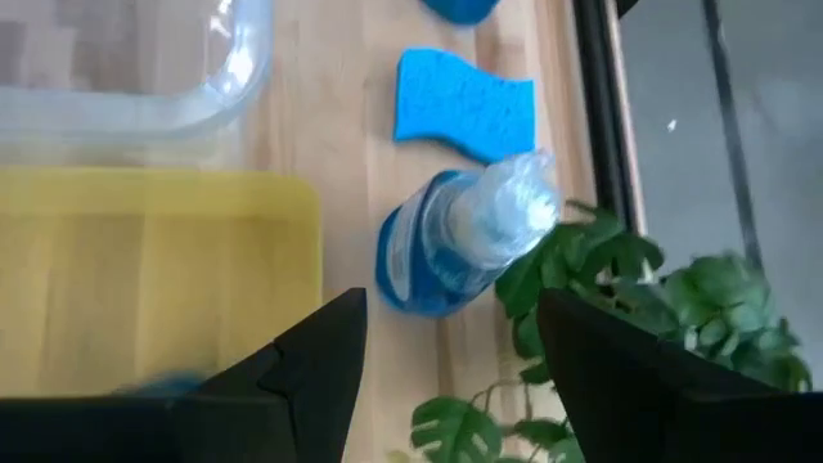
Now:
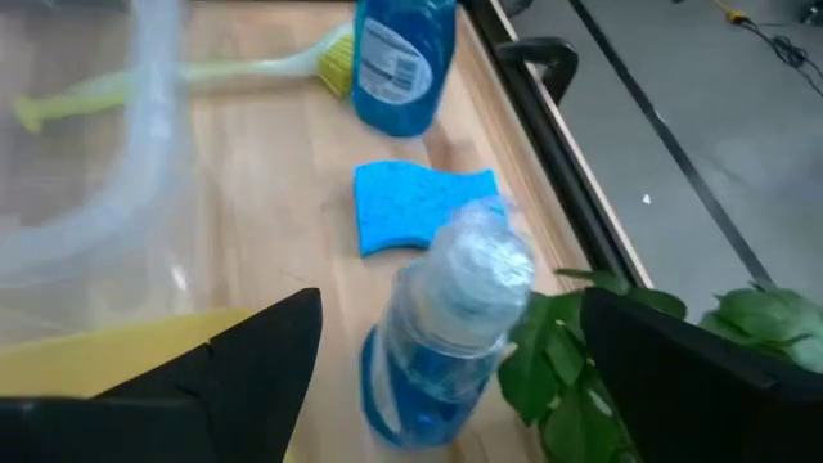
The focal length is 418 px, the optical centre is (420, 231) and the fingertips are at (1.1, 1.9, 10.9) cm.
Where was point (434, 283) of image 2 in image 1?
[478, 210]
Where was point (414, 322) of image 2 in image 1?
[450, 230]
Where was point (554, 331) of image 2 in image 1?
[552, 253]
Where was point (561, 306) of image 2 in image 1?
[562, 235]
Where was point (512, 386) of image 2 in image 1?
[504, 286]
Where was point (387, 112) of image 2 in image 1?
out of view
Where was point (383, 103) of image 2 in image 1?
out of view
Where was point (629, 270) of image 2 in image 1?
[629, 208]
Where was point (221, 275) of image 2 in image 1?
[264, 130]
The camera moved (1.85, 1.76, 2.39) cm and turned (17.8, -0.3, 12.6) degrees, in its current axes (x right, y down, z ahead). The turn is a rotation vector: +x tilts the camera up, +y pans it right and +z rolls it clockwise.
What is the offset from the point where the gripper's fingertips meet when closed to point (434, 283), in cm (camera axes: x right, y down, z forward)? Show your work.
Match in image 1: (478, 210)
Lens distortion: small
With the camera's turn undone = (478, 210) rotated by (-17.8, 0.3, -12.6) degrees = (490, 328)
Parallax in x = 490 - 434 = 56 px
Pixels from centre = 490 - 420 = 70 px
Depth = (focal length * move right - pixels from centre * move ahead) / parallax = (418 * 1.85 - 70 * 2.39) / 56 = (773.3 - 167.3) / 56 = 606 / 56 = 10.8 cm
Right of the camera = (x - centre x) * depth / focal length = (434 - 420) * 10.8 / 418 = 0.4 cm
Down from the camera = (y - centre y) * depth / focal length = (283 - 231) * 10.8 / 418 = 1.3 cm
From the fingertips = (right, down, depth) - fingertips = (0.4, 1.3, 10.8) - (1.1, 1.9, 10.9) = (-0.7, -0.6, -0.1) cm
Between the fingers? yes
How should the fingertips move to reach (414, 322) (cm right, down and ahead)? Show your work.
Match in image 1: (450, 230)
Lens distortion: small
With the camera's turn undone = (450, 230) rotated by (-17.8, 0.3, -12.6) degrees = (467, 356)
Parallax in x = 467 - 414 = 53 px
Pixels from centre = 467 - 420 = 47 px
Depth = (focal length * move right - pixels from centre * move ahead) / parallax = (418 * 1.85 - 47 * 2.39) / 53 = (773.3 - 112.33) / 53 = 660.97 / 53 = 12.5 cm
Right of the camera = (x - centre x) * depth / focal length = (414 - 420) * 12.5 / 418 = -0.2 cm
Down from the camera = (y - centre y) * depth / focal length = (322 - 231) * 12.5 / 418 = 2.7 cm
From the fingertips = (right, down, depth) - fingertips = (-0.2, 2.7, 12.5) - (1.1, 1.9, 10.9) = (-1.3, 0.8, 1.6) cm
Between the fingers? maybe
